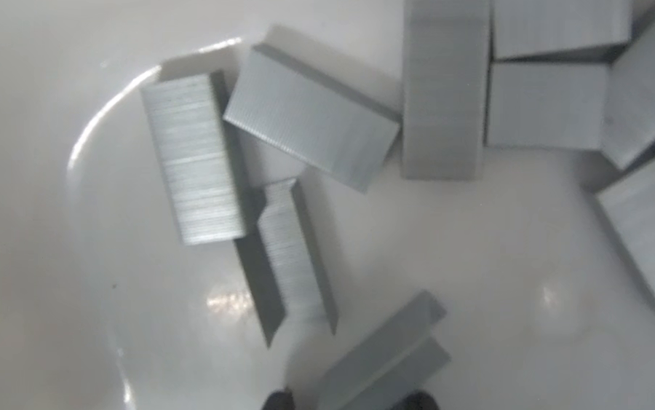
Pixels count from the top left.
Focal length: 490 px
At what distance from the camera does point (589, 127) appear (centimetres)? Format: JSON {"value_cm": 7.3}
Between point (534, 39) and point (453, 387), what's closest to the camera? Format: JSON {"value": "point (534, 39)"}
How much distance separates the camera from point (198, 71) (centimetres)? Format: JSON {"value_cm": 8.0}
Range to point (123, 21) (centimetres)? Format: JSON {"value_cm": 8.4}
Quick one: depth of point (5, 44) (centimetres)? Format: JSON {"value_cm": 8.9}
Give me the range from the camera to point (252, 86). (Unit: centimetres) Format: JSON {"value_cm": 7.7}
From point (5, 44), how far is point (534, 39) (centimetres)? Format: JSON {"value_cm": 9.1}
